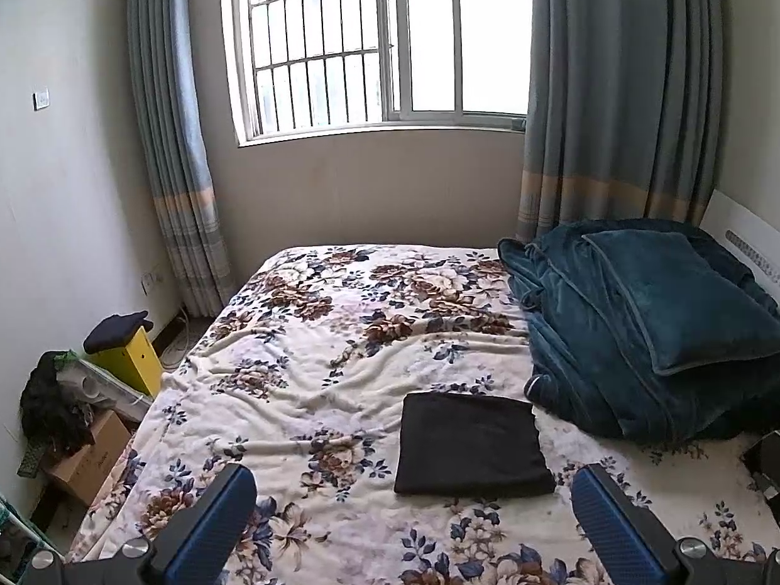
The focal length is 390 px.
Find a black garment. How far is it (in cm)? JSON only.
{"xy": [472, 445], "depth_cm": 79.8}
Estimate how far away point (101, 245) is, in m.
1.617
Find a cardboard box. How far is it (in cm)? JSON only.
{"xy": [87, 460], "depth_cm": 112.7}
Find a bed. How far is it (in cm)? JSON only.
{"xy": [345, 555], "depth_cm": 63.0}
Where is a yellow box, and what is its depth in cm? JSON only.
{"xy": [131, 354], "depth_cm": 150.3}
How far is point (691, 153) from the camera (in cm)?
117.4
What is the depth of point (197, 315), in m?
2.307
